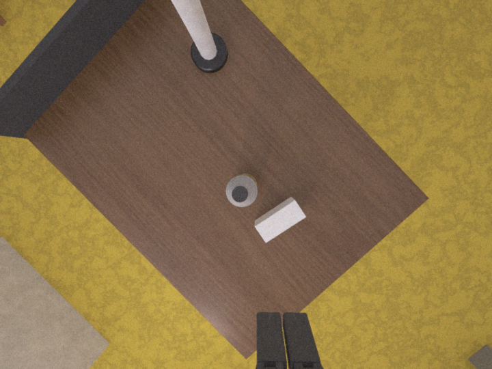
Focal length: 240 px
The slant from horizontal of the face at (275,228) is 0 deg.
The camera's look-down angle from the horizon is 85 deg.
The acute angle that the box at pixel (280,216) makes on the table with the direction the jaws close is 33 deg.
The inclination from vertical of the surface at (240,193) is 90 deg.
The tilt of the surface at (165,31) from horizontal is 0 deg.
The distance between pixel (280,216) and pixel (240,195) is 161 mm.
